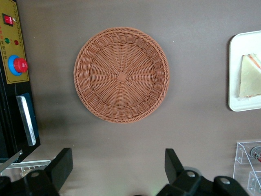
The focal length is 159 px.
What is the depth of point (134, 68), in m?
0.513
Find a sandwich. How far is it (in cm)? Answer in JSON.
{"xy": [249, 76], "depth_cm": 53.9}
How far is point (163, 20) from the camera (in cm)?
49.6
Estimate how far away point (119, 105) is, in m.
0.547
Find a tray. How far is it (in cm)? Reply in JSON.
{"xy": [236, 73], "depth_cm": 53.7}
